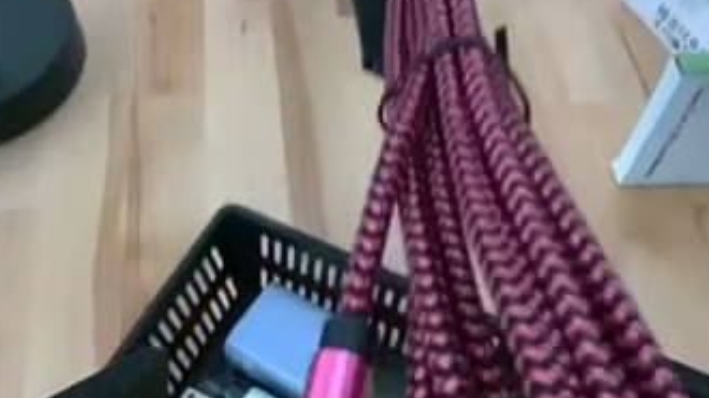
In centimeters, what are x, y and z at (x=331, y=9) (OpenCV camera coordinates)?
(-1.6, -12.4, 47.1)

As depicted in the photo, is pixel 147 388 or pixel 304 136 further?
pixel 304 136

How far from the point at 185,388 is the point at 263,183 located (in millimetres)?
124

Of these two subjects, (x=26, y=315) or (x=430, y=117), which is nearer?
(x=430, y=117)

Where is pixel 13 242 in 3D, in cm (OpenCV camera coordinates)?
(-17.9, 2.3, 35.8)

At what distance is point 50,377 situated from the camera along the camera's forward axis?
31.5 cm

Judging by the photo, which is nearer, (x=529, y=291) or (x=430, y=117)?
(x=529, y=291)

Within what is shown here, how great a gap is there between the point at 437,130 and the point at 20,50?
0.38 m

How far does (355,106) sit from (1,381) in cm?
24.2

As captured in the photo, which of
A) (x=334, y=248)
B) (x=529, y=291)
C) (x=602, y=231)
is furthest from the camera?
(x=602, y=231)

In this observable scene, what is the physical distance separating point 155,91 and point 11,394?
195 millimetres

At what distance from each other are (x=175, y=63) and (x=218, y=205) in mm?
114

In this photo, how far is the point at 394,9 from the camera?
0.12 metres

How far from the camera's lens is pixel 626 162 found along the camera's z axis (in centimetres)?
38.3

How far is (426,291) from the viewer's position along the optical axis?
74 millimetres

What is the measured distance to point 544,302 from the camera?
0.06 m

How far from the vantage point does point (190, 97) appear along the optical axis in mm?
421

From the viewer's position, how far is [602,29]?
1.540 feet

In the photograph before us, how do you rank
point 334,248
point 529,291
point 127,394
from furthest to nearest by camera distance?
point 334,248 > point 127,394 > point 529,291

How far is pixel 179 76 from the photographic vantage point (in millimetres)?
431

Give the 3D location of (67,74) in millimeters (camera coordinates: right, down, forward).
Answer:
(-171, -73, 414)

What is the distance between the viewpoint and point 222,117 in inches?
16.27

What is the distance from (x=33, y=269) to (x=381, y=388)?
0.19 meters
